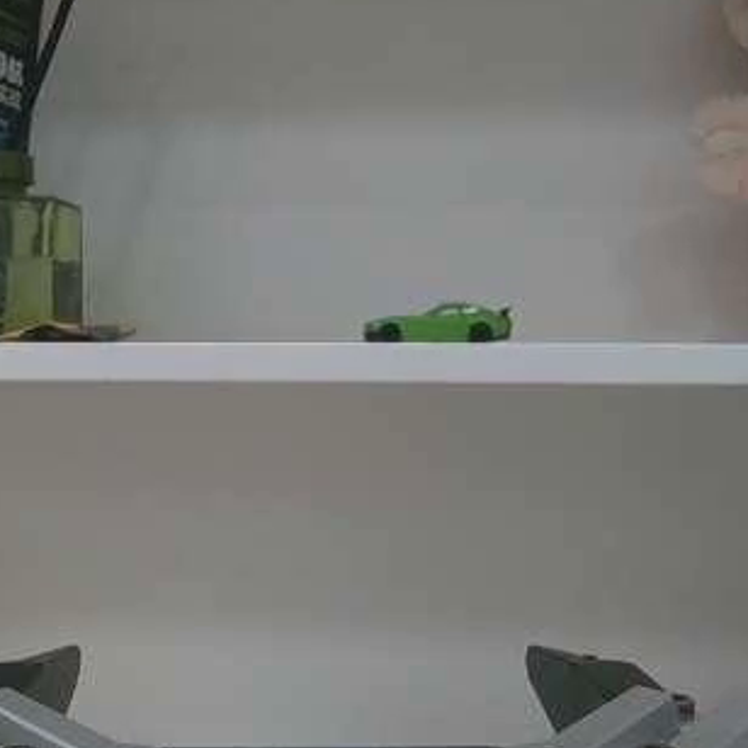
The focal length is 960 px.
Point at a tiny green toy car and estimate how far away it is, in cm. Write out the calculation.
Pixel: (450, 321)
Edges: (370, 323), (511, 323)
Size in pixels = 511 − 370 = 141 px
Real size ≈ 7.8 cm
Distance = focal length × real size / size in pixels = 960 × 7.8 / 141 = 53.1 cm
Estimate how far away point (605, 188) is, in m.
0.652
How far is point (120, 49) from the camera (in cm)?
68.0
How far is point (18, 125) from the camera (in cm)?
67.4
